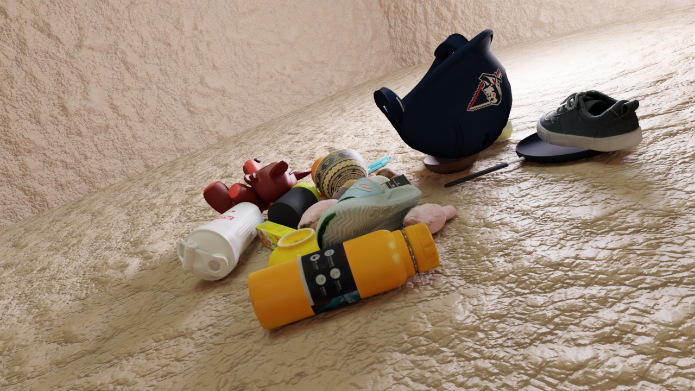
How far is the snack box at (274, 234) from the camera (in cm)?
87.9
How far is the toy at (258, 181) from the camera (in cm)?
106.7
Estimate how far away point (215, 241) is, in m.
0.856
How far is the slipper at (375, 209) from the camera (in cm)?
73.4
